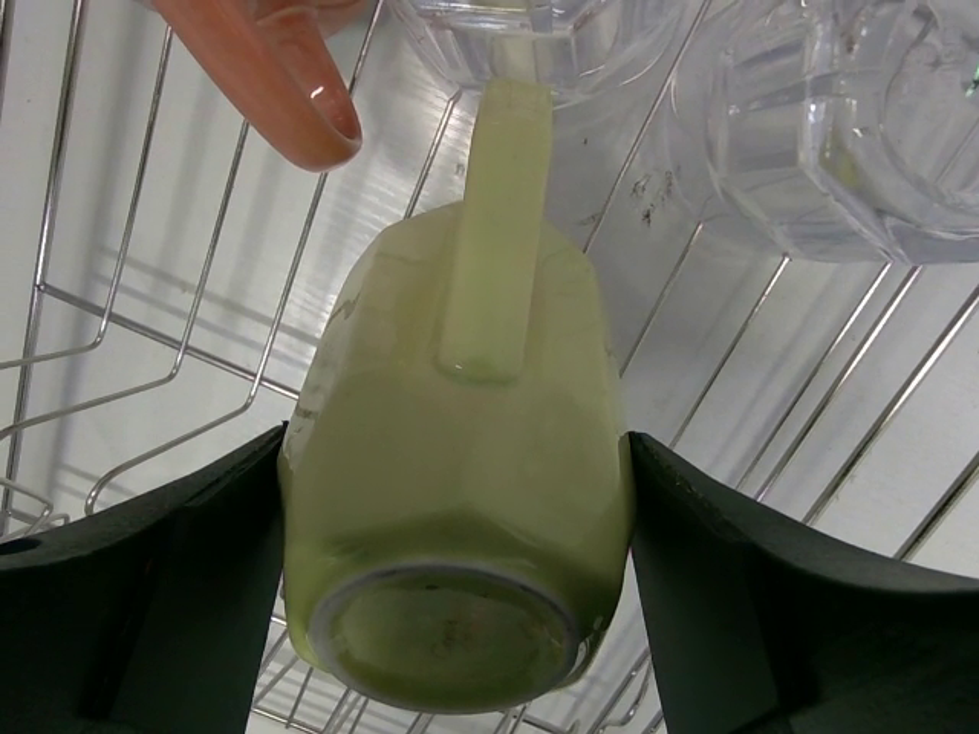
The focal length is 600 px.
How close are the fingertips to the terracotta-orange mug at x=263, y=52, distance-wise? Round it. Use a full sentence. The gap from the gripper tips to the terracotta-orange mug at x=263, y=52 is around 9 cm.
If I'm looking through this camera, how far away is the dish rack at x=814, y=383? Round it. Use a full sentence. The picture puts the dish rack at x=814, y=383 at a depth of 24 cm.
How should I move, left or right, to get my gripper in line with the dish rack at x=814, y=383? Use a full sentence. In the photo, the dish rack at x=814, y=383 is found to the right of the gripper.
